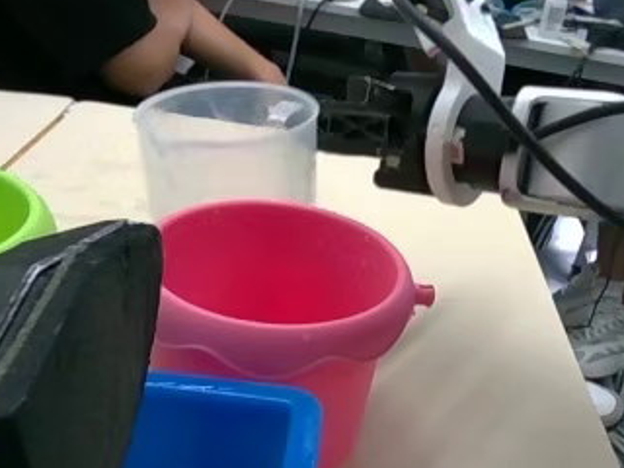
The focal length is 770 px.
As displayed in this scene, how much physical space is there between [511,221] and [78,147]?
33.2 cm

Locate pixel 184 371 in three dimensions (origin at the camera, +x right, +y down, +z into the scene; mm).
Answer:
(-45, 48, 271)

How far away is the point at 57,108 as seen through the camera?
2.258 ft

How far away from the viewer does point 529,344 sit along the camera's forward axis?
1.312ft

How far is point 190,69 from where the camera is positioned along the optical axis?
1.117 meters

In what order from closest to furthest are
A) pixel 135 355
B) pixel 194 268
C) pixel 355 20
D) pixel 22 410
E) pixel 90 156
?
1. pixel 22 410
2. pixel 135 355
3. pixel 194 268
4. pixel 90 156
5. pixel 355 20

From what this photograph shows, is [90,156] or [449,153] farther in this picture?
[90,156]

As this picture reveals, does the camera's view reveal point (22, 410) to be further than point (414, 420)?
No

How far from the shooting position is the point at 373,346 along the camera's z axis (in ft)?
0.888

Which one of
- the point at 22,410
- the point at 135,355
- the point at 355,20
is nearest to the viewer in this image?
the point at 22,410

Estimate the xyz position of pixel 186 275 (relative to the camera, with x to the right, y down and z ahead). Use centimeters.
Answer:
(-5.3, 1.8, 33.1)

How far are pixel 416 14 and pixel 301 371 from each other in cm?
17.5

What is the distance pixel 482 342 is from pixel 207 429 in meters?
0.199

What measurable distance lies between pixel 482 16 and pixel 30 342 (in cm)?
33.8

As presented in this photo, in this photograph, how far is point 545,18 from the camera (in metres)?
1.133

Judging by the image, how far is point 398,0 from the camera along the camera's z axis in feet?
1.135

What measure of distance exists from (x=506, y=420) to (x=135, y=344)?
302 millimetres

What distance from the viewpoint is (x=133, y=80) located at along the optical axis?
97.6 cm

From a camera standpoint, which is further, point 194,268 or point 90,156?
point 90,156

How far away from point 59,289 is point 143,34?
3.075 feet

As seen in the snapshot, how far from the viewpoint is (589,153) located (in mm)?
334

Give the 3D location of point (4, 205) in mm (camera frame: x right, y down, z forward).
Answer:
(-130, -11, 339)

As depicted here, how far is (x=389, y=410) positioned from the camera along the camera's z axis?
0.363 meters
